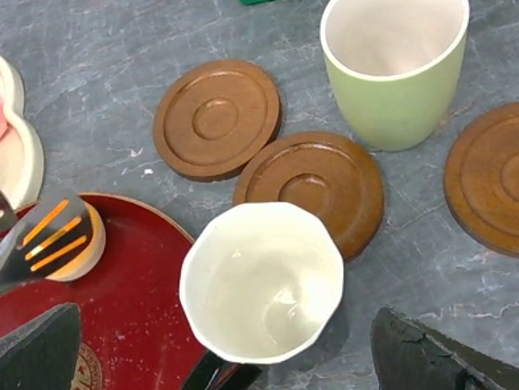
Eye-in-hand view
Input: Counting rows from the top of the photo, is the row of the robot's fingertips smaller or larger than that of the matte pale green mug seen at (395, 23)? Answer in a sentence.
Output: The row number is larger for the robot's fingertips.
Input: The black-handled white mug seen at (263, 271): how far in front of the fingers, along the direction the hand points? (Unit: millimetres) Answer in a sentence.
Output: In the pointing direction, the distance still to close between the jaws and the black-handled white mug seen at (263, 271) is 83 mm.
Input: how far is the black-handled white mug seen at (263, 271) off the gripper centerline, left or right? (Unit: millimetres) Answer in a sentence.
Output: The lateral offset of the black-handled white mug seen at (263, 271) from the gripper fingertips is 20 mm to the right.
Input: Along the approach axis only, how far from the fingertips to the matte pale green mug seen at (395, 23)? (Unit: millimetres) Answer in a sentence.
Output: The axial distance from the jaws to the matte pale green mug seen at (395, 23) is 246 mm.
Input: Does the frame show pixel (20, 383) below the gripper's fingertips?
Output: Yes.
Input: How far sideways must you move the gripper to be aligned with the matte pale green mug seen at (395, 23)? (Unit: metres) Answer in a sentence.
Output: The left/right gap between the gripper fingers and the matte pale green mug seen at (395, 23) measures 0.112 m to the right.
